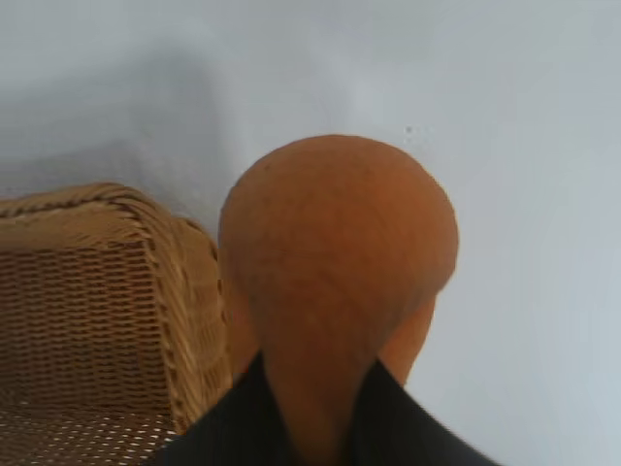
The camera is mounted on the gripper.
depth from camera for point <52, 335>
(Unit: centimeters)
approximately 38.5 centimeters
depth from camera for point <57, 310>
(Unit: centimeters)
approximately 38.0 centimeters
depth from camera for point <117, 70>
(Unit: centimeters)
approximately 35.7 centimeters
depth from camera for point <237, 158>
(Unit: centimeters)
approximately 32.6 centimeters
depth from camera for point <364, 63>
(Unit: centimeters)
approximately 29.5 centimeters
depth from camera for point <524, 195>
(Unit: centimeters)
approximately 26.9 centimeters
